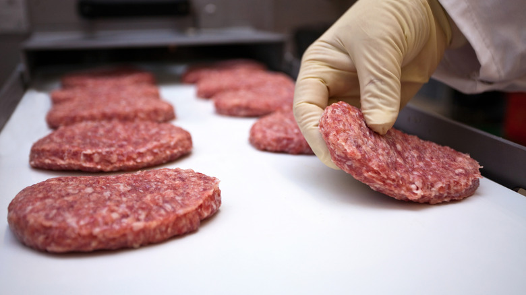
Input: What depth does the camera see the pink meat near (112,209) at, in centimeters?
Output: 33.4 cm
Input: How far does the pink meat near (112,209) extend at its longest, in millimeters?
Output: 115 mm
